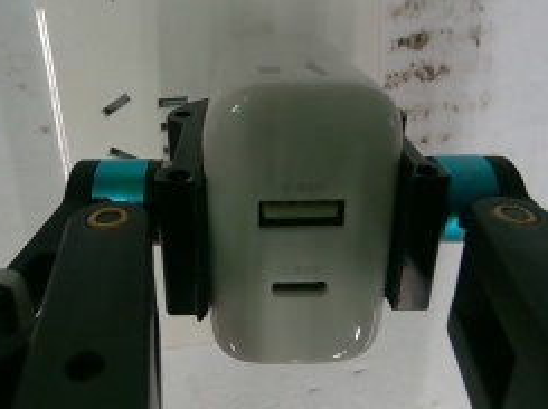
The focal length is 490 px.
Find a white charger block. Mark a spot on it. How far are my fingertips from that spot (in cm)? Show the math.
Where the fingertips would meet: at (272, 168), depth ≈ 11.2 cm
White charger block: at (303, 135), depth ≈ 7.9 cm
Ahead = object depth - fingertip depth = 7.9 - 11.2 = -3.3 cm
Right of the fingertips ≈ 0.2 cm
Down from the fingertips ≈ -0.7 cm
Distance = √(ahead² + right² + down²) = √((-3.3)² + 0.2² + (-0.7)²) = 3.4 cm
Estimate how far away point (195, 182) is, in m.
0.081
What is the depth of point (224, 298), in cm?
9.0
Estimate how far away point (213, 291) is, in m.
0.091
